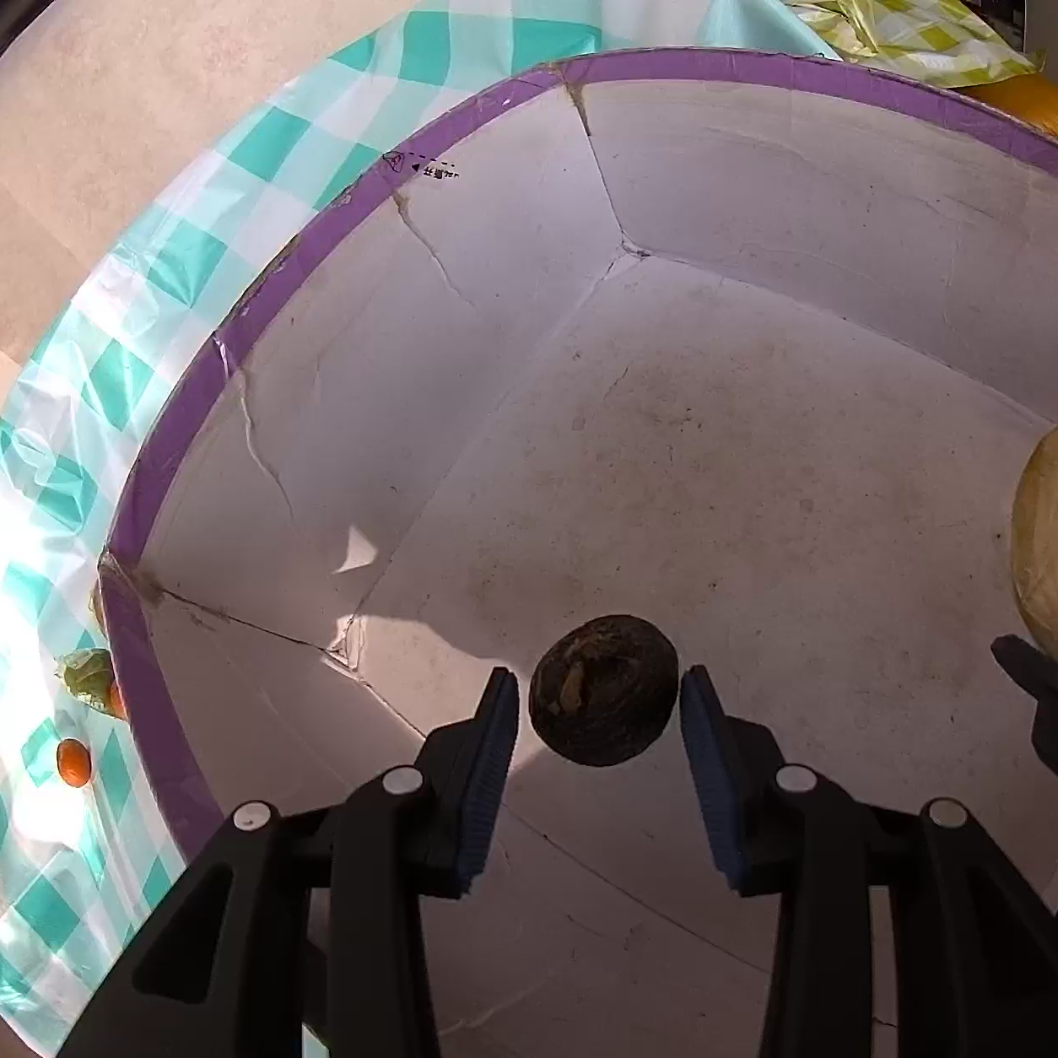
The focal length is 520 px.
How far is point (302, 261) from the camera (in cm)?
12.7
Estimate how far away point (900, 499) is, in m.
0.164
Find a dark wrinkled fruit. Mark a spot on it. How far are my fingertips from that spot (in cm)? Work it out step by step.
Where the fingertips would meet: pixel (599, 690), depth ≈ 13.1 cm
Dark wrinkled fruit: pixel (604, 687), depth ≈ 11.7 cm
Forward = object depth − fingertip depth = 11.7 − 13.1 = -1.4 cm
Right of the fingertips ≈ 0.1 cm
Down from the fingertips ≈ -0.5 cm
Total distance = √(forward² + right² + down²) = √((-1.4)² + 0.1² + (-0.5)²) = 1.5 cm
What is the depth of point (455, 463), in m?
0.214
